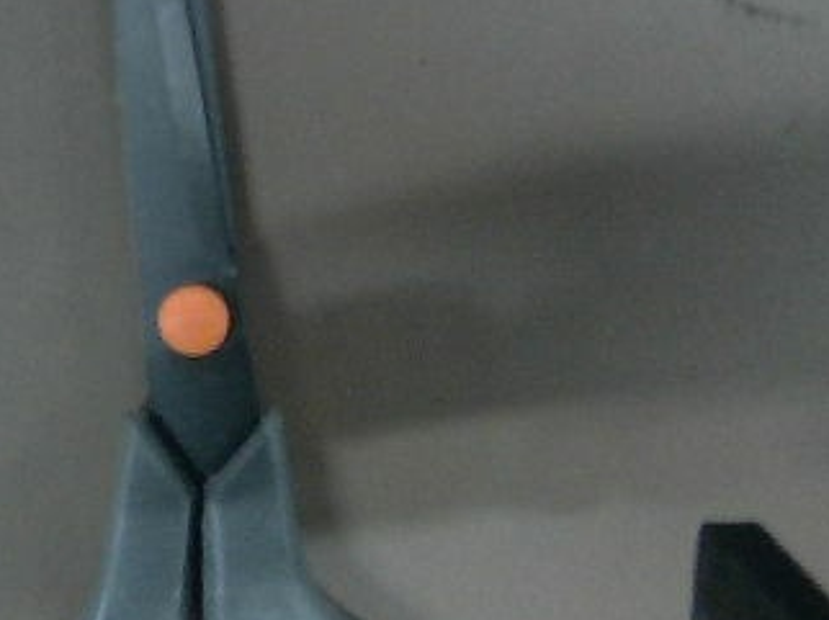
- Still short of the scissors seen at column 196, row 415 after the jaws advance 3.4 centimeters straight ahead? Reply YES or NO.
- NO.
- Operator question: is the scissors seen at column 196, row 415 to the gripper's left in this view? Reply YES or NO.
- YES.
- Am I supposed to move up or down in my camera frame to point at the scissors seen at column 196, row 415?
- Move up in the image.
